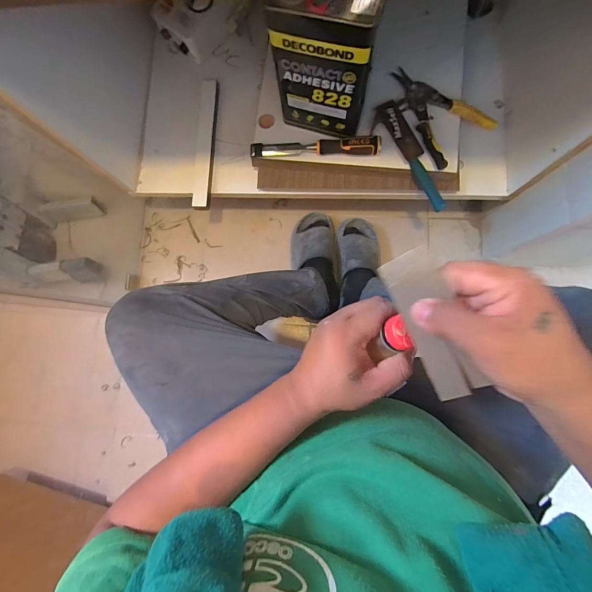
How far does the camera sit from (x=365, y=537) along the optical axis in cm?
21.9

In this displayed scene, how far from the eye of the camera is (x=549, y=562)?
157mm

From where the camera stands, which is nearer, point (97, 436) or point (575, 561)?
point (575, 561)

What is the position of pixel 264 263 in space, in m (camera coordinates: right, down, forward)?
(-0.087, -0.089, 0.840)

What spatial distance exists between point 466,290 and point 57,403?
1.097 m

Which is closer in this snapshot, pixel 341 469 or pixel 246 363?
pixel 341 469

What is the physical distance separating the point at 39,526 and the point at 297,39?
3.846ft

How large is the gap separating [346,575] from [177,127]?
0.855m

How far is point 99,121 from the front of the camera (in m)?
0.697

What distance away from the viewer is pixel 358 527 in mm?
225

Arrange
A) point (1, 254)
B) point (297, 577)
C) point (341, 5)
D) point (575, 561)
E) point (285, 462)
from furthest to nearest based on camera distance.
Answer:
point (1, 254) → point (341, 5) → point (285, 462) → point (297, 577) → point (575, 561)

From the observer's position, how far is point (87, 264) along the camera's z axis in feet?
2.564

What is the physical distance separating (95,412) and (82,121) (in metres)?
0.747

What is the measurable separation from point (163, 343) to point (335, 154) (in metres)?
0.505

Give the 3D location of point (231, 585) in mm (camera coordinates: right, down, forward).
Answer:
(-35, 158, 166)

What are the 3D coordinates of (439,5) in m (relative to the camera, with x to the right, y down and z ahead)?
(0.321, -0.649, 0.679)

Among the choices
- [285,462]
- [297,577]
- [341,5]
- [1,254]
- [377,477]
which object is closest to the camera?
[297,577]

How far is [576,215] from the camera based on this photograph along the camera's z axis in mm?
506

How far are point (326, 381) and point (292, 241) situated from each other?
0.575 m

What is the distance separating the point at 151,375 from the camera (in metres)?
0.429

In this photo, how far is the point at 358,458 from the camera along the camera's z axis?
0.261m

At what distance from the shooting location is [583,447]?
210 mm

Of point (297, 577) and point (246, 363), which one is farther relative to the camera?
point (246, 363)
